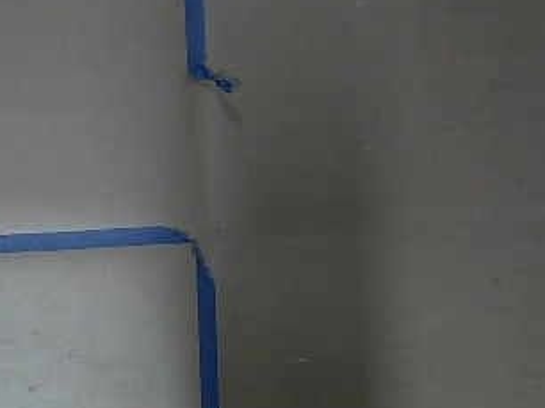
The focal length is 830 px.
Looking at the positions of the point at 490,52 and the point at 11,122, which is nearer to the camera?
the point at 11,122

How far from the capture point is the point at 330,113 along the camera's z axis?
18.05 inches

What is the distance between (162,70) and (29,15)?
0.076 m

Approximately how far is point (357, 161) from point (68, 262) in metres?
0.167

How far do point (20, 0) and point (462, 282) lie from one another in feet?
0.928

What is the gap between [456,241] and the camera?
1.546ft

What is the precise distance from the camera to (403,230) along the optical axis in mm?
467

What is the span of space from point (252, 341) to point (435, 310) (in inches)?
4.06

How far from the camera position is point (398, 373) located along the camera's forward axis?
471 mm

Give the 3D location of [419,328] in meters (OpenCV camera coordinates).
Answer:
(0.082, 0.070, 0.472)

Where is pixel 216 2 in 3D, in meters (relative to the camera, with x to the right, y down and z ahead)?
(-0.030, -0.105, 0.448)

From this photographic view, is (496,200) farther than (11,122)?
Yes

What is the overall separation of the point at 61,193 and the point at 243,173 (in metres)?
0.099

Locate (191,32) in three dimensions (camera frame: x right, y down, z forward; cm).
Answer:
(-4.3, -9.0, 44.7)

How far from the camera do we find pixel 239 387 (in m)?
0.461

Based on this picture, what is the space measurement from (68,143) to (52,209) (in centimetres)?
3.7

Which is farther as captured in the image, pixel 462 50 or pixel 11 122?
pixel 462 50

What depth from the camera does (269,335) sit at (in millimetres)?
461

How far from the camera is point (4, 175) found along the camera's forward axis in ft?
1.438

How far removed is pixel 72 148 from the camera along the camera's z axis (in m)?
0.442

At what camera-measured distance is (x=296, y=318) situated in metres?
0.463
